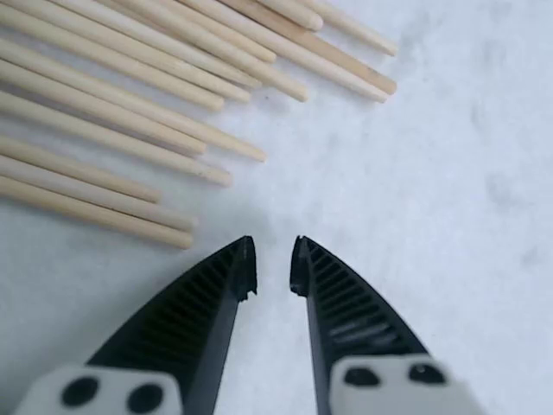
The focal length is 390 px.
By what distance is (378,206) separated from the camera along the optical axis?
6.37 inches

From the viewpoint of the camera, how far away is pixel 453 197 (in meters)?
0.172

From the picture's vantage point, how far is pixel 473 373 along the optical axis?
6.89 inches

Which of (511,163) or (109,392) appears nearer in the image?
(109,392)

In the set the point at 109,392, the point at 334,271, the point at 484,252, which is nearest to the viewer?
the point at 109,392

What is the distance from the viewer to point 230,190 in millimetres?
145

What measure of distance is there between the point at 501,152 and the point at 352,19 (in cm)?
9.1

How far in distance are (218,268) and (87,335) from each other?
0.175 feet

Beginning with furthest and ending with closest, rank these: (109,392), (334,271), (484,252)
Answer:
(484,252) → (334,271) → (109,392)

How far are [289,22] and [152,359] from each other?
0.122m

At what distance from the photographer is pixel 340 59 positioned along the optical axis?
0.497 ft

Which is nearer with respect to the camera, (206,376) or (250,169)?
(206,376)

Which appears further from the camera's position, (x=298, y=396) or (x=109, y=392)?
(x=298, y=396)

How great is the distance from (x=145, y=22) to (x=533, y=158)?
0.176m

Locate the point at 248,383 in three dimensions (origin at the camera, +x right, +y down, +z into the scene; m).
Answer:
(-0.013, 0.065, 0.146)

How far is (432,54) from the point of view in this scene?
168mm

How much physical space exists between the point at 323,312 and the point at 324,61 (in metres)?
0.098

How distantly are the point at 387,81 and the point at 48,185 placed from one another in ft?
0.420

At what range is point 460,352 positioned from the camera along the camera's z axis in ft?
0.568

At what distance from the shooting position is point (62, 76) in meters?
0.125

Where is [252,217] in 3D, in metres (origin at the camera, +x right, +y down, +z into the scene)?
(-0.012, 0.004, 0.147)

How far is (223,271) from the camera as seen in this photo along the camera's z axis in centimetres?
11.7

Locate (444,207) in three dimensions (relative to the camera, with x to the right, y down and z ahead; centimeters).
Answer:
(7.0, 0.0, 17.1)
